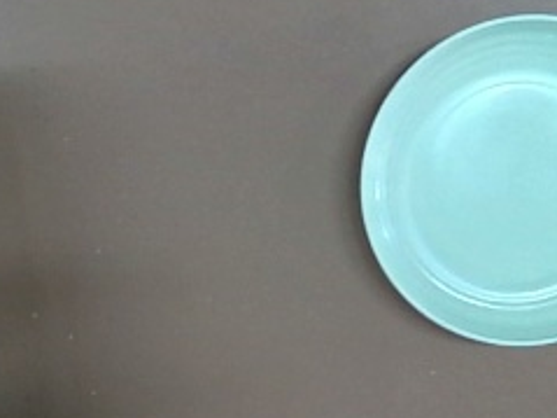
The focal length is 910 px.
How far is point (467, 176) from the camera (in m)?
0.56
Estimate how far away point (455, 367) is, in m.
0.58
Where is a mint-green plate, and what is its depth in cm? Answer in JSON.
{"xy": [525, 155], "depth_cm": 55.3}
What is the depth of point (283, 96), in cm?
55.9
